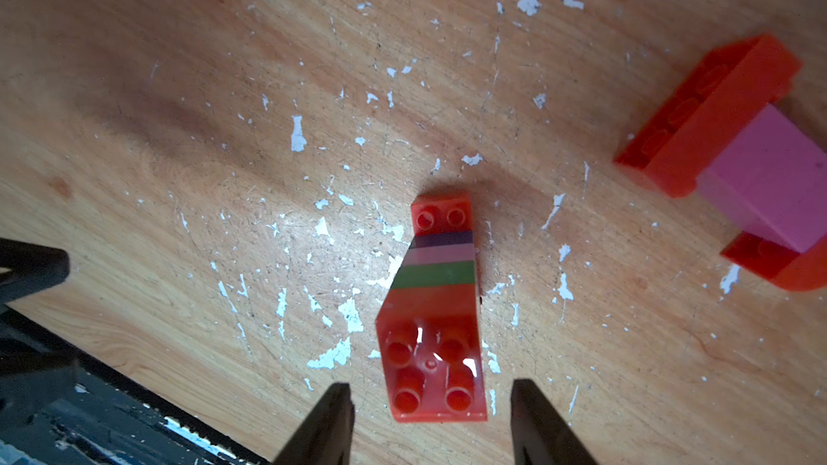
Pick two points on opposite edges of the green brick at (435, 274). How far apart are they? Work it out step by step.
Actual size ≈ 3.3 cm
Edges: (395, 278), (474, 271)
Size in the image = √((474 − 395)² + (278 − 271)²) = 79 px
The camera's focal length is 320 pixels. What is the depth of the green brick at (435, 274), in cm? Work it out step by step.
Depth = focal length × actual size / size in the image = 320 × 3.3 / 79 = 13.4 cm
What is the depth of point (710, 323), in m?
0.185
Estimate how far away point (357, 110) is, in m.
0.180
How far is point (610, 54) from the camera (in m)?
0.159
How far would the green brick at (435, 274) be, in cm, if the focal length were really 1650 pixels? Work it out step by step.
Depth = focal length × actual size / size in the image = 1650 × 3.3 / 79 = 68.9 cm
